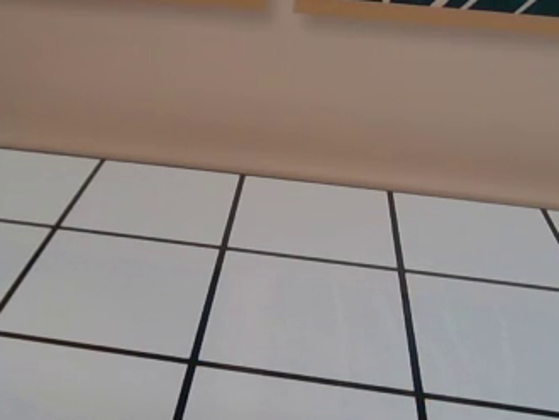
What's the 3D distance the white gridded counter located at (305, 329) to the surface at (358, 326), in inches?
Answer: 1.1
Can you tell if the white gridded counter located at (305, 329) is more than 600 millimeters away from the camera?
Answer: no
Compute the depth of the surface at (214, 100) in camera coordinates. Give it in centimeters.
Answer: 49.1
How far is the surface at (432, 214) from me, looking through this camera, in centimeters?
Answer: 44.7
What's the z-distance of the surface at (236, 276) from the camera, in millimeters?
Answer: 360
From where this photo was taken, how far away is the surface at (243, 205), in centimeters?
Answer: 43.3
